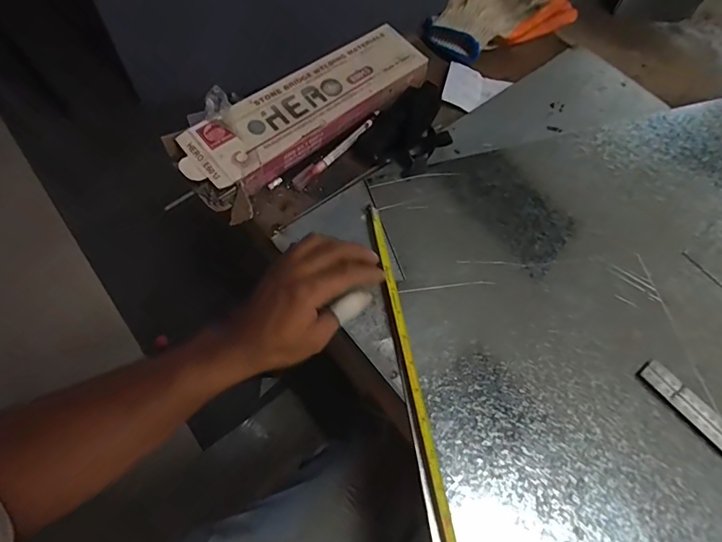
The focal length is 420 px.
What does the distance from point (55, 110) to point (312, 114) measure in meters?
1.19

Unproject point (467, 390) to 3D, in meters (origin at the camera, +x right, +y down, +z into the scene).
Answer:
(0.098, 0.110, 0.386)

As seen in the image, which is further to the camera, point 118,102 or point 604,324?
point 118,102

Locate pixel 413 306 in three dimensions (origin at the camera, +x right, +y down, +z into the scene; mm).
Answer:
(54, 37, 428)

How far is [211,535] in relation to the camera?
433 millimetres

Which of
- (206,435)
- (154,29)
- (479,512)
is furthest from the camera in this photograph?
(154,29)

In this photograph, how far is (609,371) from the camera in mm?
401

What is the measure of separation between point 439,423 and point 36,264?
1.82 meters

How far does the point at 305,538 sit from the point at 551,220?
0.44 m

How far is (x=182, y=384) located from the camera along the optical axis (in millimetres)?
348

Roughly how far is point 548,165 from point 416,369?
1.017 feet

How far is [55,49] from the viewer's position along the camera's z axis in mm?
1121

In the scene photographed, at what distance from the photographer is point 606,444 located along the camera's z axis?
37.0 cm

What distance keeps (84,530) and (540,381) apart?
1031 mm

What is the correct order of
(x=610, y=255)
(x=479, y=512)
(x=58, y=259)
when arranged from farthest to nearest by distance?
(x=58, y=259)
(x=610, y=255)
(x=479, y=512)

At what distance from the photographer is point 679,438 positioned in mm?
374

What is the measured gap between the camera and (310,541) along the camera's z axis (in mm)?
447

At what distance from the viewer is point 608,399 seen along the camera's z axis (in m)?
0.39

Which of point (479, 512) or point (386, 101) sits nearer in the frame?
point (479, 512)

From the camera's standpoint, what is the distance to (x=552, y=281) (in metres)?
0.44

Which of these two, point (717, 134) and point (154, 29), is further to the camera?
point (154, 29)

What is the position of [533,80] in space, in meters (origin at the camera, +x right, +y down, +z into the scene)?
(0.242, -0.267, 0.585)

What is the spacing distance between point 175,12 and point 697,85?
1526mm
